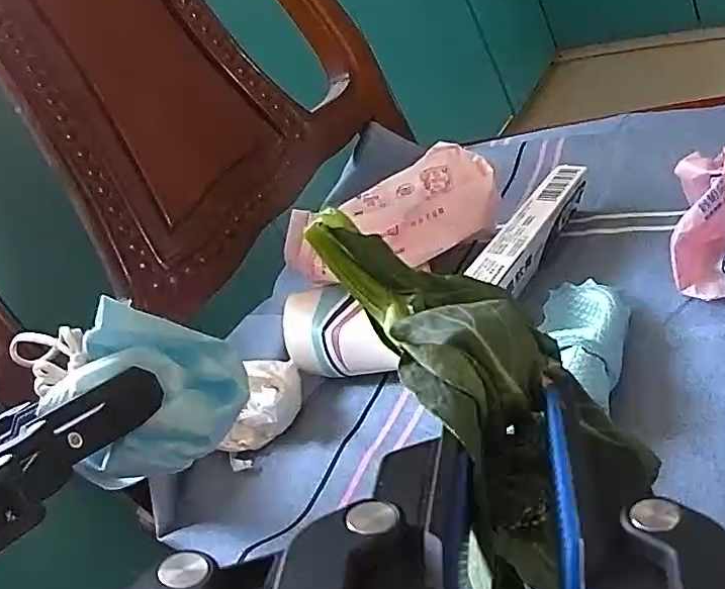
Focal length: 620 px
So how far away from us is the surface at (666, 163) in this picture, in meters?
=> The depth is 0.352 meters.
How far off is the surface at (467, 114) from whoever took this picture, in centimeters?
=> Close to 128.1 centimeters.
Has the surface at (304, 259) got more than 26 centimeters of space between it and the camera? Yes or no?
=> Yes
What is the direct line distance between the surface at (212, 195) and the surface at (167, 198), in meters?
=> I get 0.037 meters.
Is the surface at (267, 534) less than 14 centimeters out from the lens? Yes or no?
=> No
